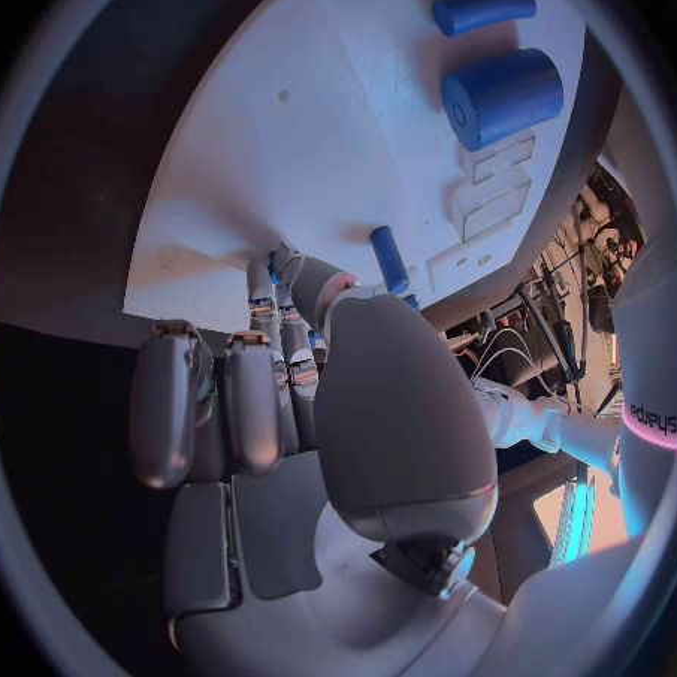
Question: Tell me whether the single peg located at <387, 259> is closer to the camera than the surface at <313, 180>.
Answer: no

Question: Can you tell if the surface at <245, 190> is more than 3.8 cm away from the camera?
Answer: yes

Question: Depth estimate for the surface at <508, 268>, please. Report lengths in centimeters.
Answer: Roughly 31.5 cm from the viewpoint.

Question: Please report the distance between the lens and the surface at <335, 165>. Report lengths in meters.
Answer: Maybe 0.094 m.

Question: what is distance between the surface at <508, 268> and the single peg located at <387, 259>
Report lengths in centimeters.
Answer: About 37.5 cm, straight-line.

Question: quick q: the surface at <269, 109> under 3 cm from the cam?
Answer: no

